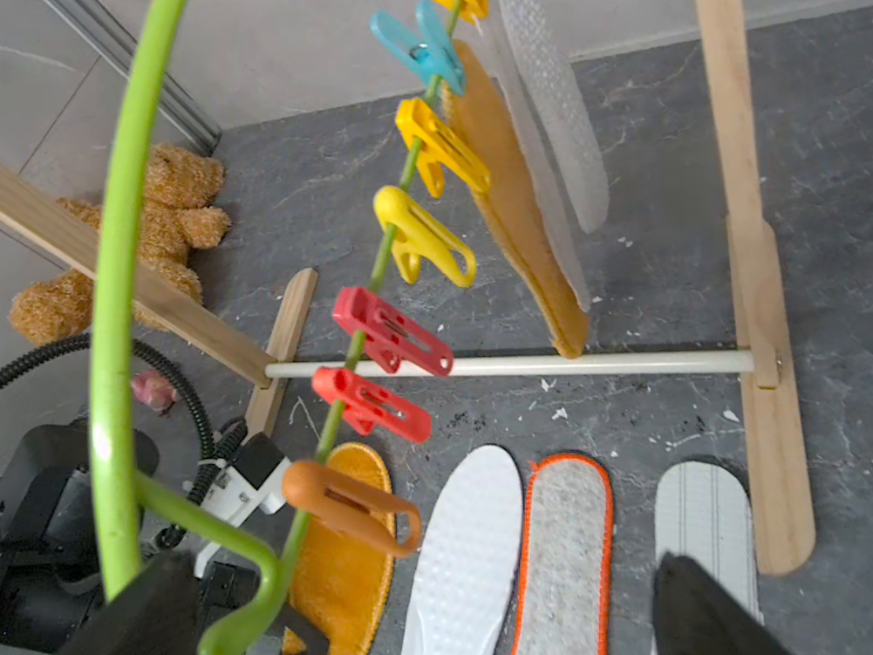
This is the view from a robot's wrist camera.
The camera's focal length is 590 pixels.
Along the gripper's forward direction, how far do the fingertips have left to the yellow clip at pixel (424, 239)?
15.5 cm ahead.
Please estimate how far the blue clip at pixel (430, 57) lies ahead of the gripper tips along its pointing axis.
20.7 cm more.
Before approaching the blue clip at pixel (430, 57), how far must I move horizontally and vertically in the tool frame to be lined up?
Move 0.3 cm to the left and 4.1 cm up.
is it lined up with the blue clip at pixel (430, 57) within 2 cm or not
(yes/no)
no
